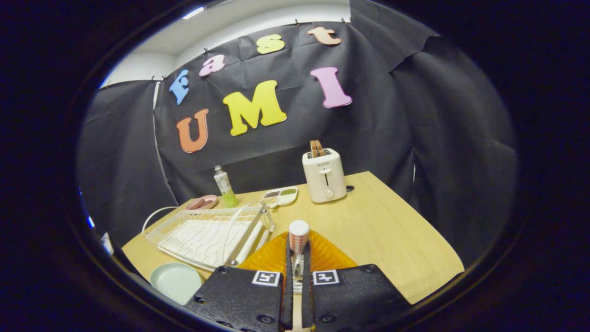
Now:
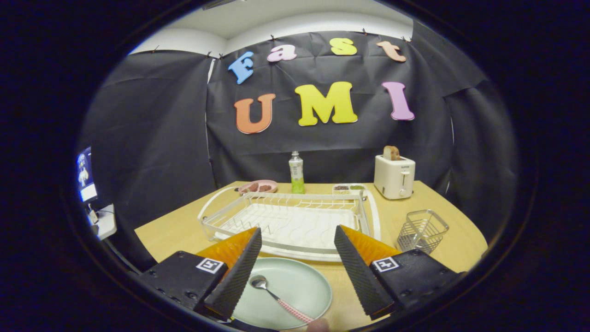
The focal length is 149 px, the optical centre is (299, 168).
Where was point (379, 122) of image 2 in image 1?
[311, 115]
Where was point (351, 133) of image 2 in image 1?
[283, 133]
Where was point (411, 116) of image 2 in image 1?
[348, 100]
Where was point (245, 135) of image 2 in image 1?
[189, 154]
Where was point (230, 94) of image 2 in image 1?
[172, 116]
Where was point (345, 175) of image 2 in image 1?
[286, 178]
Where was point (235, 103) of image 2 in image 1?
[177, 125]
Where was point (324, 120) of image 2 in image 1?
[254, 125]
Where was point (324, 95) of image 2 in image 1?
[250, 99]
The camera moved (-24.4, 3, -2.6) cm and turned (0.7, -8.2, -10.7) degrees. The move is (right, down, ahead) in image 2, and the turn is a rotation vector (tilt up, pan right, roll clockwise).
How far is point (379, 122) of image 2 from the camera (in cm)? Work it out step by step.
Same point in image 1: (311, 115)
Lens distortion: too large to triangulate
Estimated depth ≈ 73.4 cm
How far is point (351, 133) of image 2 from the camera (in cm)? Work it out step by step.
Same point in image 1: (283, 133)
Lens distortion: too large to triangulate
Estimated depth ≈ 80.3 cm
